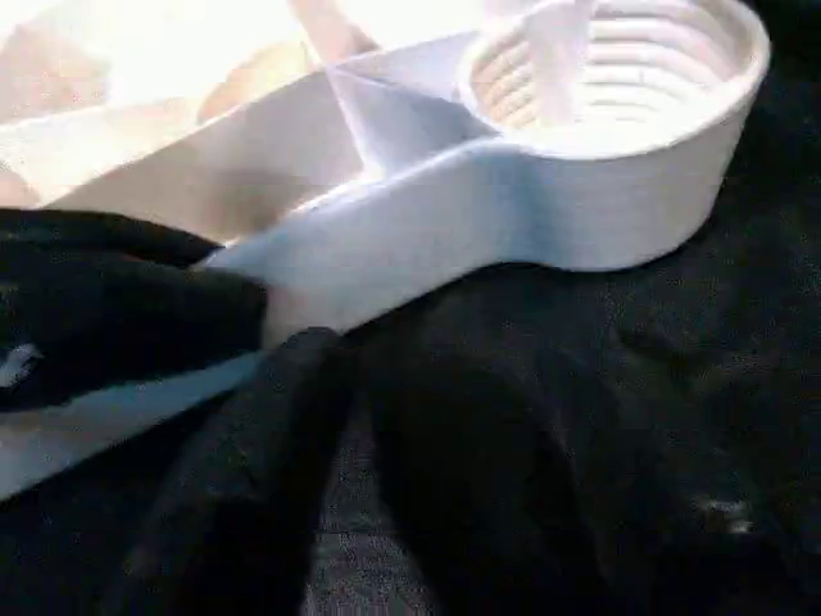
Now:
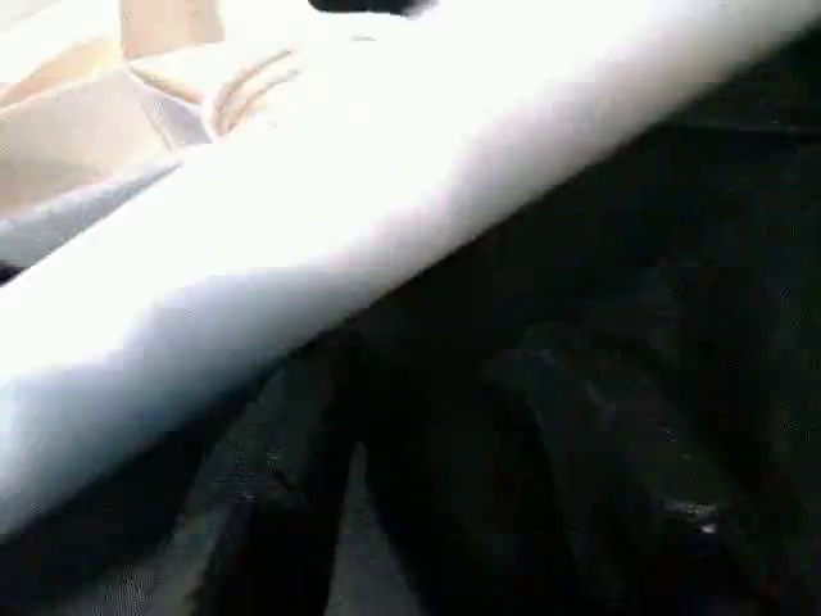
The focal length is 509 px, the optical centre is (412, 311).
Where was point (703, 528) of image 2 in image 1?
on the gripper
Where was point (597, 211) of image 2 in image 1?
out of view
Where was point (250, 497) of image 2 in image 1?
on the gripper
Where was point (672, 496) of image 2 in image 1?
on the gripper
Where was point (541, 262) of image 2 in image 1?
out of view
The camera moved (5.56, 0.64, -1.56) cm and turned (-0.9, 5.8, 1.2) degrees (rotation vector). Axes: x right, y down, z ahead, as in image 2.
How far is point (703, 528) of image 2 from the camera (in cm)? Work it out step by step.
Match in image 1: it moves with the camera, so can't triangulate
Depth by eye: about 6.1 cm
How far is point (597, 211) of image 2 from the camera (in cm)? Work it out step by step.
Match in image 1: out of view, so can't triangulate
Depth by eye: about 13.1 cm
